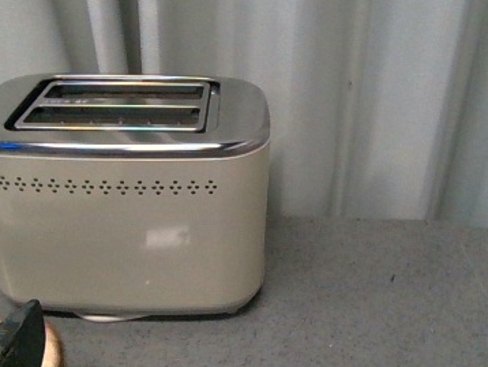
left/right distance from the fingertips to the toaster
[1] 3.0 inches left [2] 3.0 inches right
[1]
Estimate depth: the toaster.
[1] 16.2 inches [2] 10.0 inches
[1]
